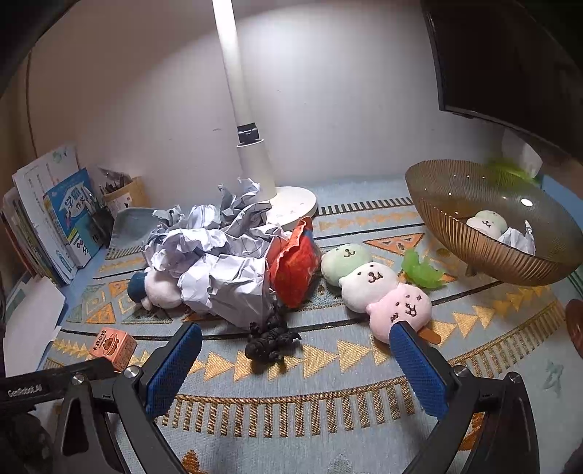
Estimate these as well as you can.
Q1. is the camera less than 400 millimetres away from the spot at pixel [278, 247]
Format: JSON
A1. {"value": true}

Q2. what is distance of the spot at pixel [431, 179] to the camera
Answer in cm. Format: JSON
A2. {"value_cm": 27.0}

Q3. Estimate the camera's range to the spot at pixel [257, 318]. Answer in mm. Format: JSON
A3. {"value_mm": 166}

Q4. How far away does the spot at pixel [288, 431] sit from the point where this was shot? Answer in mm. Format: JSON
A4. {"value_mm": 114}

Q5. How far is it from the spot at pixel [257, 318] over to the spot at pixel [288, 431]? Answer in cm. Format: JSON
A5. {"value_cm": 8.7}

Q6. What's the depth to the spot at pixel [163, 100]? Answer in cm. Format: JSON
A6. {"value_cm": 30.3}

